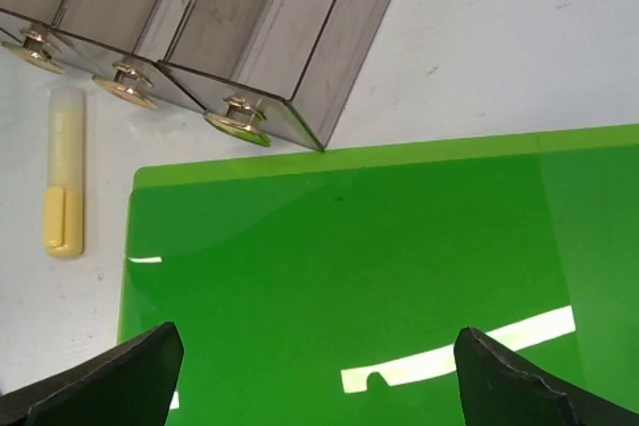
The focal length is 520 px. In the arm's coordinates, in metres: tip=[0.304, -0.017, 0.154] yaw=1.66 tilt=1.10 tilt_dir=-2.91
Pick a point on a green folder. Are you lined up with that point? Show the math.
Green folder: at (405, 248)
Going straight down, the gripper lands at: (394, 359)
Error right in the picture ~ 0.006 m
Error up in the picture ~ 0.060 m
Picture right, in the arm's axes = (cos(yaw), sin(yaw)) = (cos(1.66), sin(1.66)) = (-0.089, 0.996)
Picture up, in the arm's axes = (-sin(yaw), cos(yaw)) = (-0.996, -0.089)
Move = error right * picture right + error up * picture up = 0.006 * (-0.089, 0.996) + 0.060 * (-0.996, -0.089) = (-0.060, 0.001) m
Target = tip + move = (0.304, -0.017) + (-0.060, 0.001) = (0.244, -0.016) m
Distance to move = sqrt((-0.060)**2 + 0.001**2) = 0.060 m
Lined up (within 0.02 m)? 0.060 >= 0.02, so no
